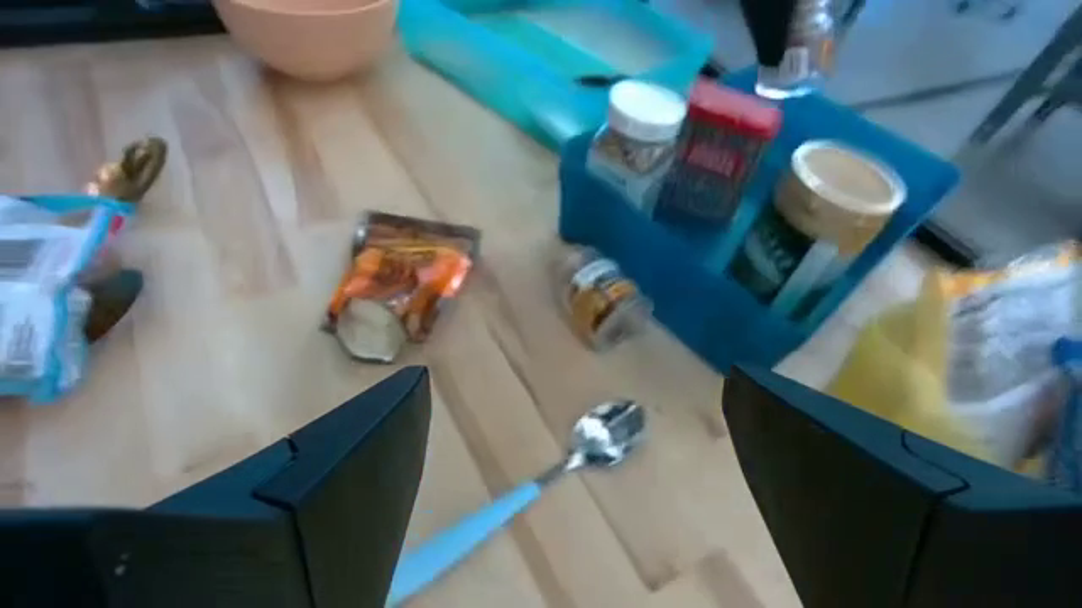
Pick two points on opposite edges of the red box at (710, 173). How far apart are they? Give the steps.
Physical size ≈ 9.8 cm
Endpoints: (692, 221), (742, 92)
Size in the image = √((742 − 692)² + (221 − 92)²) = 138 px
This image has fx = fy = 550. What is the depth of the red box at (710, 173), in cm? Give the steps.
Depth = focal length × physical size / size in the image = 550 × 9.8 / 138 = 39.1 cm
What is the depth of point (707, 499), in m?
0.275
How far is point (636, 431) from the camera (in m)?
0.280
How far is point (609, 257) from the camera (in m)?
0.349
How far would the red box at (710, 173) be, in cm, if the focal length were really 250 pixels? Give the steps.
Depth = focal length × physical size / size in the image = 250 × 9.8 / 138 = 17.8 cm
